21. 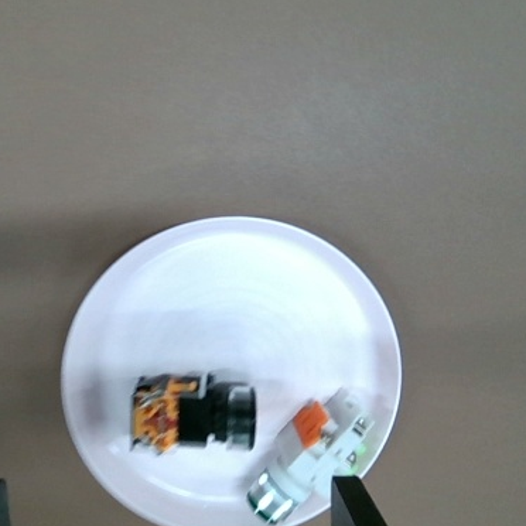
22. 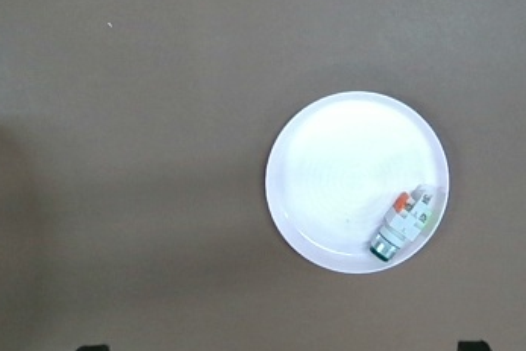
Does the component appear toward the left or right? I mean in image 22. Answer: Right
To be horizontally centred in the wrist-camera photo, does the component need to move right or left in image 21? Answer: Right
